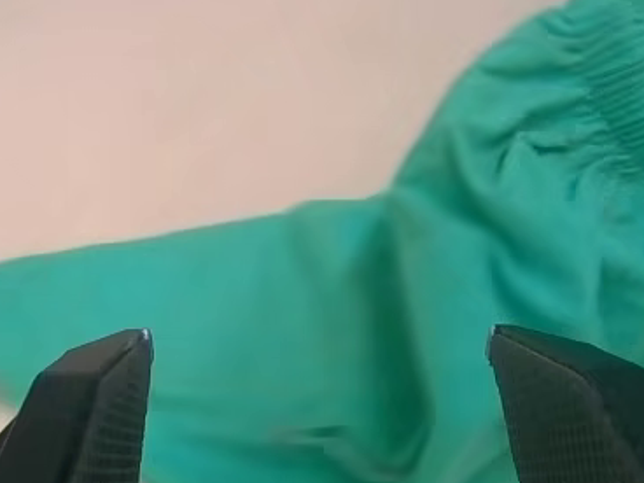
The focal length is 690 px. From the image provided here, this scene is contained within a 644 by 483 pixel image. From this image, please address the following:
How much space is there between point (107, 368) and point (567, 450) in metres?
0.05

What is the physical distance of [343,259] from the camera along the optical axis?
25.0 centimetres

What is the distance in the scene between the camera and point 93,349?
89 millimetres

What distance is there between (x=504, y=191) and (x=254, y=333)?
9.5 cm

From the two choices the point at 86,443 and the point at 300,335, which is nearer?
the point at 86,443

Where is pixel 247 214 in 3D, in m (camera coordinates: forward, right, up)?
(0.294, -0.032, 0.011)

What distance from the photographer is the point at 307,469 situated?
0.668 feet

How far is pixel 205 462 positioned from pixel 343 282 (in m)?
0.08

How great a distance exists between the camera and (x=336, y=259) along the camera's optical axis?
251 millimetres

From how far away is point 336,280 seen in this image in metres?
0.25

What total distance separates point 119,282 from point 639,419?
0.21 m

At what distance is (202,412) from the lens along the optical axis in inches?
8.53

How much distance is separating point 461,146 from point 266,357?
0.09m

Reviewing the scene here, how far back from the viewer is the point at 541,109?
0.743 feet

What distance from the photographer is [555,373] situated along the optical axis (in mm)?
83

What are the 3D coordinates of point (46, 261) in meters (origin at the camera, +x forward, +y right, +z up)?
(0.259, -0.106, -0.008)

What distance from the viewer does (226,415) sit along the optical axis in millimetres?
215

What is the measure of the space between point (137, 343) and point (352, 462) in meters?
0.12

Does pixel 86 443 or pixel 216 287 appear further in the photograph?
pixel 216 287

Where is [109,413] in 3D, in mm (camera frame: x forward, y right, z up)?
(76, -24, -20)
